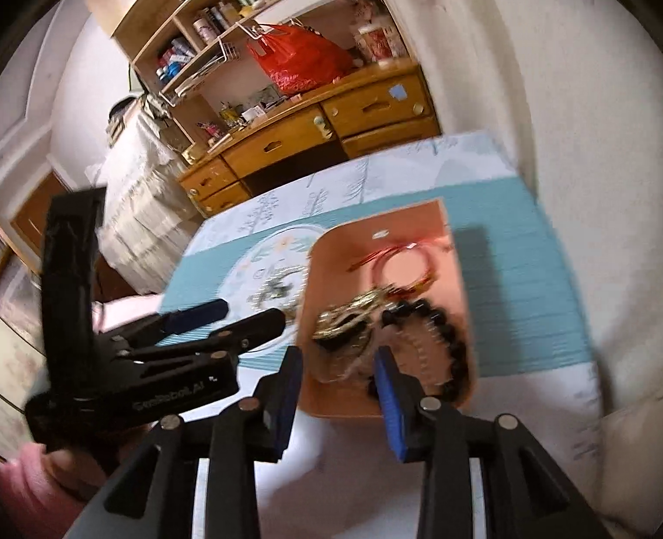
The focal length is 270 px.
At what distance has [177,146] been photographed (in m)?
1.191

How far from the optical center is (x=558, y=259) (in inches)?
6.87

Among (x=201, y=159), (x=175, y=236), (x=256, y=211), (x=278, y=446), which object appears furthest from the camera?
(x=175, y=236)

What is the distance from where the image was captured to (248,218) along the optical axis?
1.641 feet

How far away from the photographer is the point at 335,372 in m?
0.210

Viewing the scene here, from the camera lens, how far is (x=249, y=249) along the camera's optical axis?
42.4cm

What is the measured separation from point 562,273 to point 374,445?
0.697 feet

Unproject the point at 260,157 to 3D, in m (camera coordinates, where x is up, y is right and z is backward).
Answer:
(0.452, -0.288, -0.980)

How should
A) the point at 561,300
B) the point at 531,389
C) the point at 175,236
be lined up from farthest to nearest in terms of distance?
the point at 175,236
the point at 561,300
the point at 531,389

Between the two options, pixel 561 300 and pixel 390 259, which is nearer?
pixel 561 300

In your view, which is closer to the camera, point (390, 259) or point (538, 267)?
point (538, 267)

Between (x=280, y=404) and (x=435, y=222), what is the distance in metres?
0.217

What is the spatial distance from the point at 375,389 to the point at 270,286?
0.655ft

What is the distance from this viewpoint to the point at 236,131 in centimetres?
108.0

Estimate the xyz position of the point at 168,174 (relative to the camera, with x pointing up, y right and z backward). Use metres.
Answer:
(0.535, -0.901, -1.204)

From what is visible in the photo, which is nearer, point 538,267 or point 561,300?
point 561,300

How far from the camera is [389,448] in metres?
0.156

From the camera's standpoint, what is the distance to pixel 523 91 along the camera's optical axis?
19.6 centimetres

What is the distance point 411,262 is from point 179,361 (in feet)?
0.706

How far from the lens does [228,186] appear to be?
44.32 inches

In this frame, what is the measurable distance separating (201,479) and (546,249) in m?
0.422

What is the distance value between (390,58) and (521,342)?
1.020 m

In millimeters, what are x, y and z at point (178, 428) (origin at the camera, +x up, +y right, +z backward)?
(-48, -48, -61)
